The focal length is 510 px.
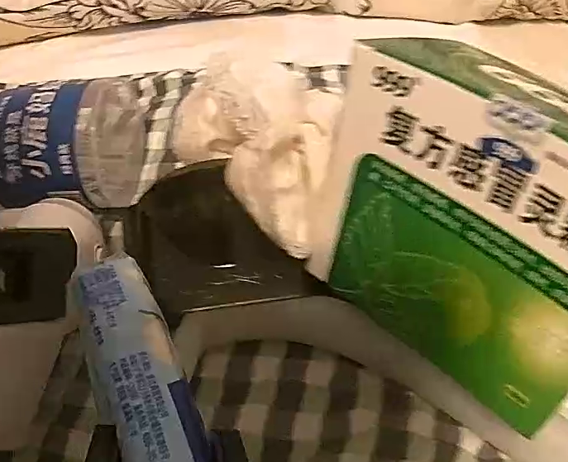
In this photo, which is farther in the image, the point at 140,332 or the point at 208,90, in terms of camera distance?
the point at 208,90

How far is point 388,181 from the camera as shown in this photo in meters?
0.14

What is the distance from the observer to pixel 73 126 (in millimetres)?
193

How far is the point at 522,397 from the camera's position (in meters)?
0.12

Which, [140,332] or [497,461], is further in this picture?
[497,461]

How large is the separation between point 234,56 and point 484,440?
146 mm

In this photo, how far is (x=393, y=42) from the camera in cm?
13.6

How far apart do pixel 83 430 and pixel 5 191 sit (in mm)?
117

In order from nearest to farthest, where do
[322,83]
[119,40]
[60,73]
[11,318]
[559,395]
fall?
[11,318], [559,395], [322,83], [60,73], [119,40]

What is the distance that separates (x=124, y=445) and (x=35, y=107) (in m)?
0.16

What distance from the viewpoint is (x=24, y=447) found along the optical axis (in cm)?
14.8

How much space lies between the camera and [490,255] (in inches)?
4.73

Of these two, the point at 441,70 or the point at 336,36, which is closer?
the point at 441,70

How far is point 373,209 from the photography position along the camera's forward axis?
0.14m

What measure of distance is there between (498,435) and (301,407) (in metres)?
0.07

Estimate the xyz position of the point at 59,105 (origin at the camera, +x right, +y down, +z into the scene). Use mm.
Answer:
(-91, -56, 196)

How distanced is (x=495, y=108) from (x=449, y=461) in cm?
10.3

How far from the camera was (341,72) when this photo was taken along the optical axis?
28.7 centimetres

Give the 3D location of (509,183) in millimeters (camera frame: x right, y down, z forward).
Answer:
(53, -13, 111)

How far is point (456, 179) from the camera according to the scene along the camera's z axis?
12.0cm

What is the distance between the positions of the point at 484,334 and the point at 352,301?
4.5 cm

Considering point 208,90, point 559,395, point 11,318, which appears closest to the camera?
point 11,318

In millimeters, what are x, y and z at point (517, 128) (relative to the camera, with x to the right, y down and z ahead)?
(53, -24, 105)
